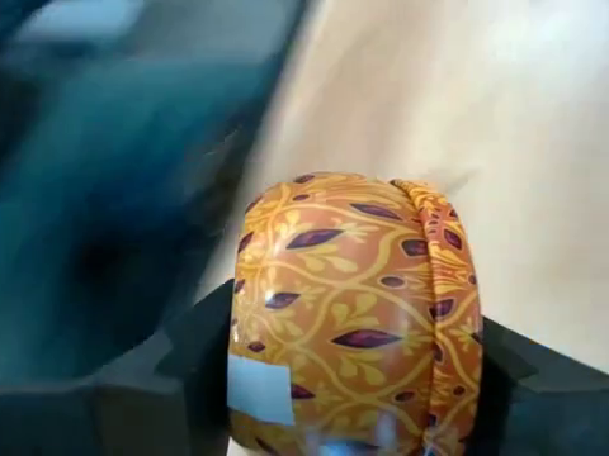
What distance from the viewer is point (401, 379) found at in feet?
0.206

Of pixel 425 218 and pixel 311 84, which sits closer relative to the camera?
pixel 425 218

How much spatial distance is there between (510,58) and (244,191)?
20.3 centimetres

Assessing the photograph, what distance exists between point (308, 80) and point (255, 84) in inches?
2.10

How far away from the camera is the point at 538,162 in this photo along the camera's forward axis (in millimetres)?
250

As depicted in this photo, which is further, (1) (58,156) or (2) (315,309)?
(1) (58,156)

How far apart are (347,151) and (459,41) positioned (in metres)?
0.117

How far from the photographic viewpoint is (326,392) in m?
0.063

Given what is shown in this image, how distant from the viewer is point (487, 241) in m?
0.238

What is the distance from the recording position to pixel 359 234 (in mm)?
70

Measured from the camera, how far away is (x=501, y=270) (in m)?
0.230

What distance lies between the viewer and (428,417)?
0.064 metres

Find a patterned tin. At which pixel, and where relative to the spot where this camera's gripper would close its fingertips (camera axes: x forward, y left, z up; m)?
[344, 304], offset (-0.045, -0.001, 0.007)

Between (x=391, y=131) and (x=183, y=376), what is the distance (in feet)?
0.828

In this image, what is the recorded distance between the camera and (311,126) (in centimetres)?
30.0

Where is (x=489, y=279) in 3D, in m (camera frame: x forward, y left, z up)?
(0.229, -0.101, -0.028)

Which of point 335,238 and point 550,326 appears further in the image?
point 550,326

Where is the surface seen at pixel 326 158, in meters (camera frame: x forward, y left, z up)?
(0.285, -0.015, 0.048)
